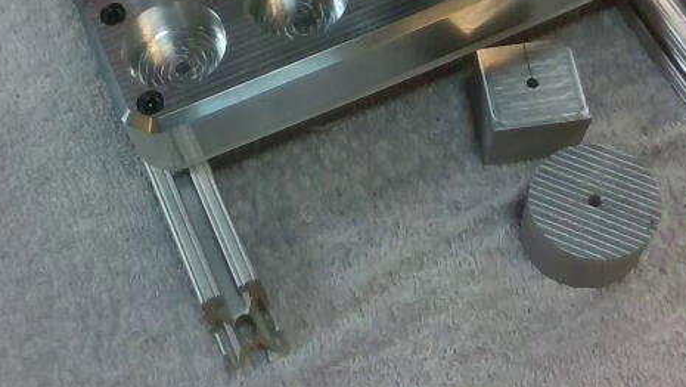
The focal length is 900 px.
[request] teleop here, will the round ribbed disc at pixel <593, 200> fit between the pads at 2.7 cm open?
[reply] No
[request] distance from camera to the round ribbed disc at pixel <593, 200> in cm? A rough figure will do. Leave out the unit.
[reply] 34
